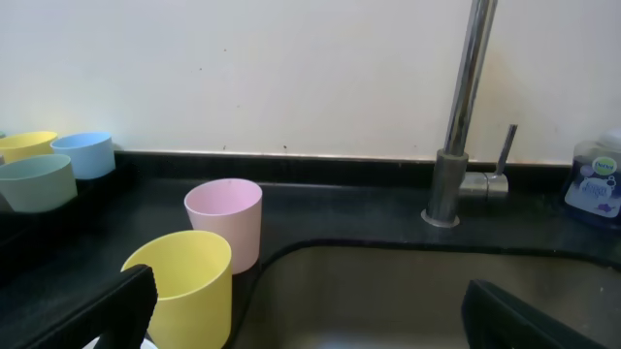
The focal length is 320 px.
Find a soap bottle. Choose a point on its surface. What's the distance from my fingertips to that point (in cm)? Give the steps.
Where the fingertips would meet: pixel (310, 290), depth ≈ 9.7 cm
Soap bottle: pixel (594, 184), depth ≈ 40.7 cm
Forward = object depth - fingertip depth = 40.7 - 9.7 = 31.0 cm
Right of the fingertips ≈ 36.8 cm
Down from the fingertips ≈ -2.5 cm
Straight-line distance = sqrt(forward^2 + right^2 + down^2) = sqrt(31.0^2 + 36.8^2 + (-2.5)^2) = 48.2 cm
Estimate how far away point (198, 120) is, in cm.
49.8
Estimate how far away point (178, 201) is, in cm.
46.8
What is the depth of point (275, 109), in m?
0.479
